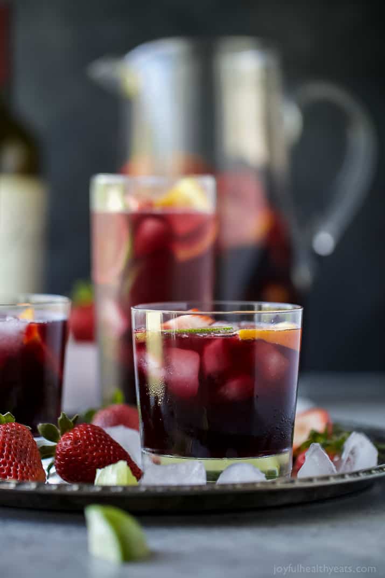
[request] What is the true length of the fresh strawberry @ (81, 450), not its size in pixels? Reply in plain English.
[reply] Probably 5.2 centimetres.
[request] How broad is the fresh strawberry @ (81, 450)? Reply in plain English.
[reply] Probably around 2.9 centimetres.
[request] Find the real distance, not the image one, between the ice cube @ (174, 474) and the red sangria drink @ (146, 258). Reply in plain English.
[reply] Just about 24.1 centimetres.
